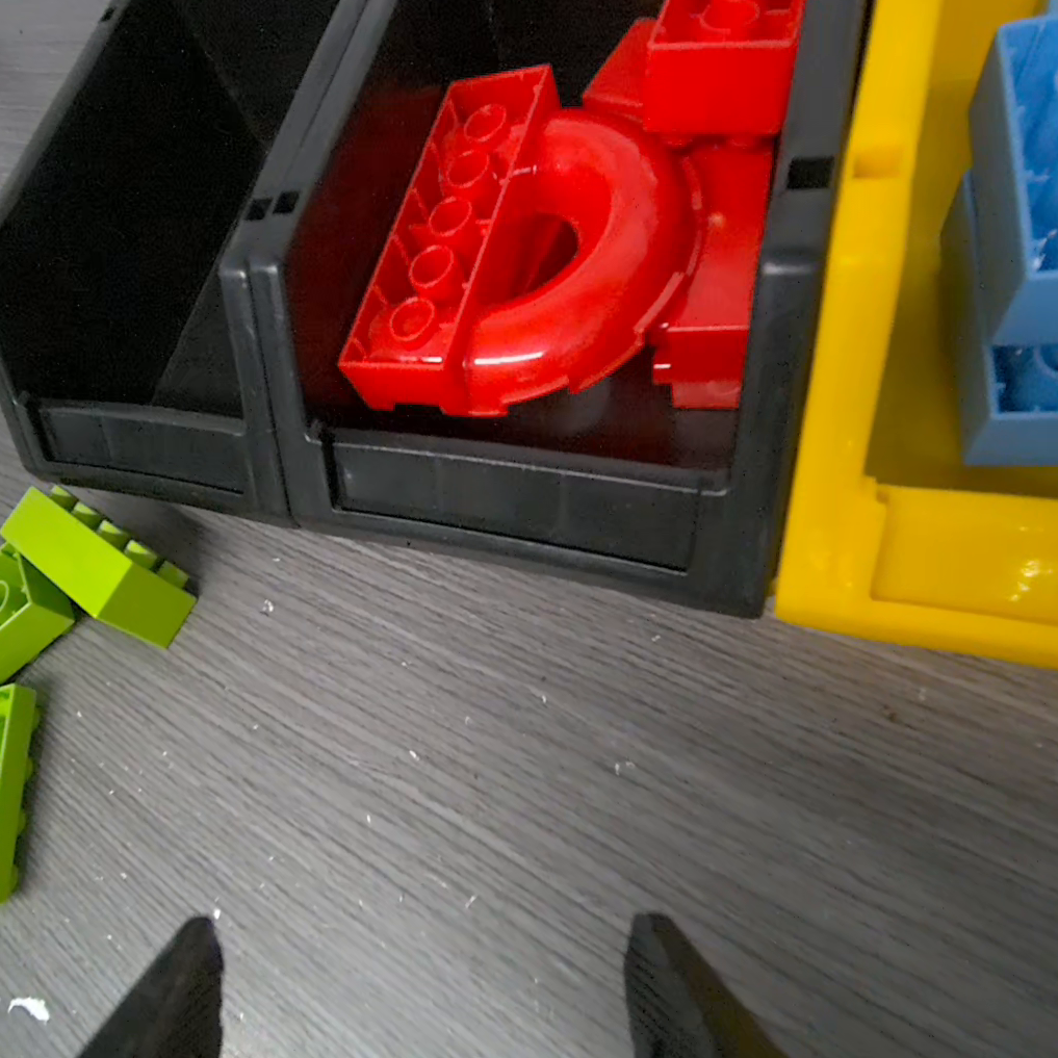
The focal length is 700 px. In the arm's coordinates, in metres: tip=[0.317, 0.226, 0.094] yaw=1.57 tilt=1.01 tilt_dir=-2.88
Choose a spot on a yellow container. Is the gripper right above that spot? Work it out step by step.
Yellow container: at (1037, 567)
Spot straight below the gripper: (561, 944)
Offset right in the image ≈ 0.096 m
Offset up in the image ≈ 0.052 m
Image right, in the arm's axes = (cos(yaw), sin(yaw)) = (cos(1.57), sin(1.57)) = (0.001, 1.000)
Image up, in the arm's axes = (-sin(yaw), cos(yaw)) = (-1.000, 0.001)
Move = offset right * image right + offset up * image up = 0.096 * (0.001, 1.000) + 0.052 * (-1.000, 0.001) = (-0.052, 0.096) m
Target = tip + move = (0.317, 0.226) + (-0.052, 0.096) = (0.265, 0.322) m
Distance to move = sqrt((-0.052)^2 + 0.096^2) = 0.109 m
Lined up (within 0.02 m)? 0.109 >= 0.02, so no
